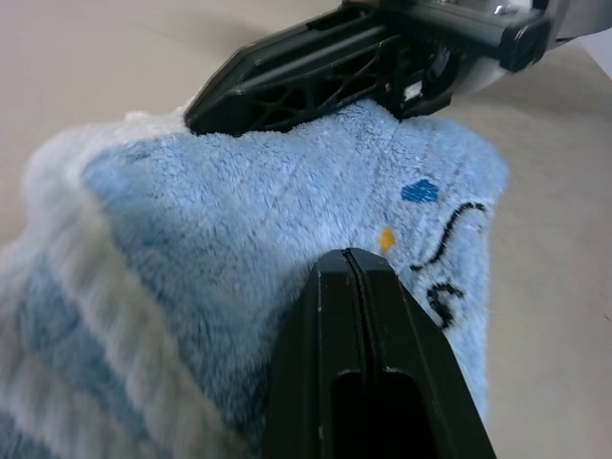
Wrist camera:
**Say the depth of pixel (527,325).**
11.7 centimetres

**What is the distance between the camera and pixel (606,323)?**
12.5 centimetres

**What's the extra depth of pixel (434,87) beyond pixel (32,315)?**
7.2 centimetres

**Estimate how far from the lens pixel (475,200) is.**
11.6 centimetres

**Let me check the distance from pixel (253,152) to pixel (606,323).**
12.9 centimetres

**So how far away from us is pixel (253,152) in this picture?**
11.0 centimetres

